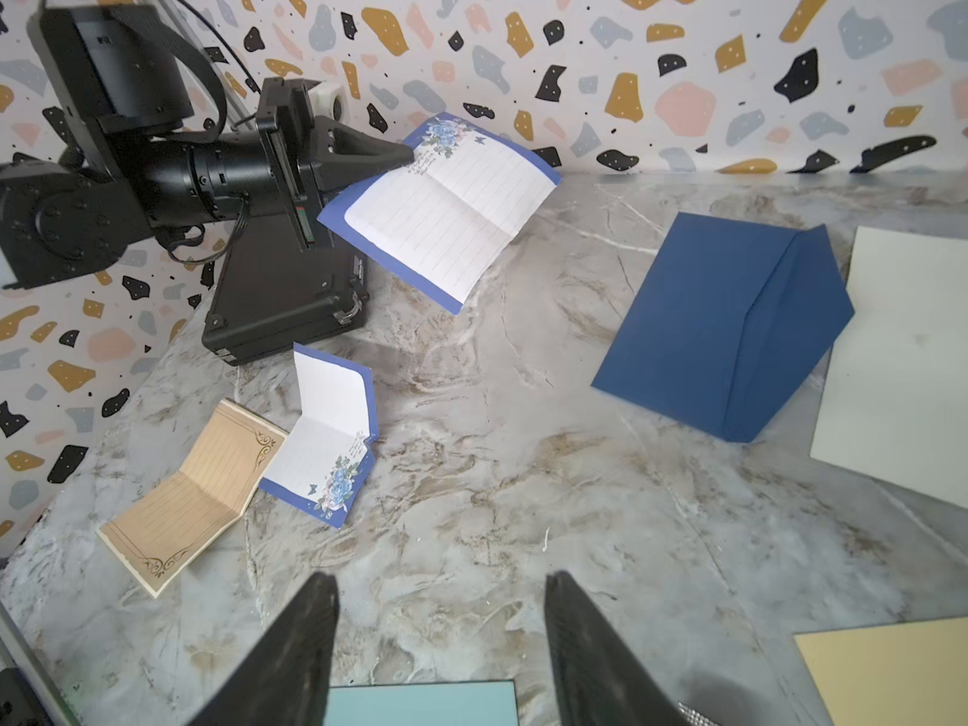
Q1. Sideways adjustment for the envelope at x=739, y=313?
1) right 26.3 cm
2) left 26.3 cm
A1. 1

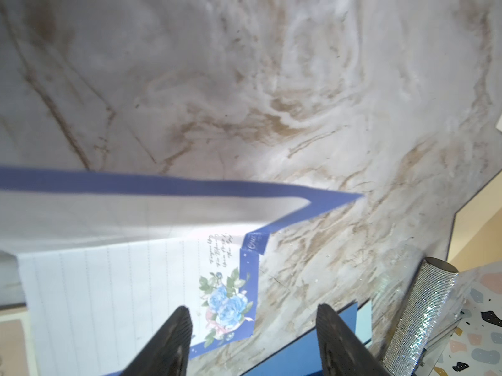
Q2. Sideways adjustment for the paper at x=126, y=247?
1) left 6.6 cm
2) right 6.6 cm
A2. 1

